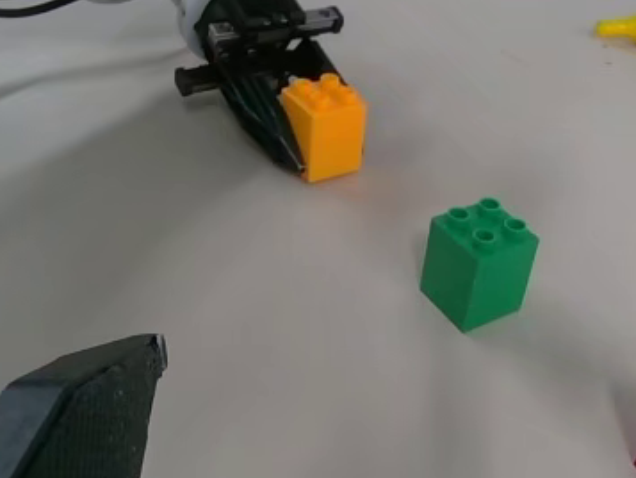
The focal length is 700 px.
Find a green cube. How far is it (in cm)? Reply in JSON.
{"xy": [480, 250], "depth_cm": 26.7}
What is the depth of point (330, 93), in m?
0.345
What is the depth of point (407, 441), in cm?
25.3
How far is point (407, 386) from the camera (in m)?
0.274
